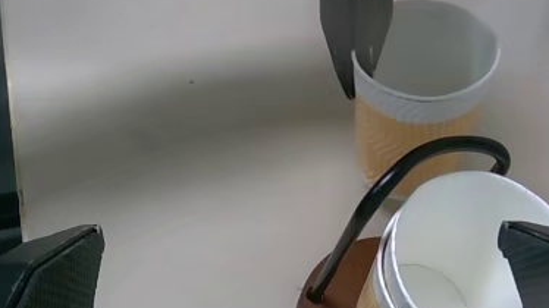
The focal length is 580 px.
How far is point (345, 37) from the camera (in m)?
0.283
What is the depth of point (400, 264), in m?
0.239
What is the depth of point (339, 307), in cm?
30.7
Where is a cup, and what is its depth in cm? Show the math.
Pixel: (423, 107)
Opposite edges: (357, 92), (488, 89)
Apparent span = sqrt((488 - 357)^2 + (92 - 89)^2) = 131 px
Real span: about 6.1 cm
Depth = focal length * real span / apparent span = 580 * 6.1 / 131 = 27.0 cm
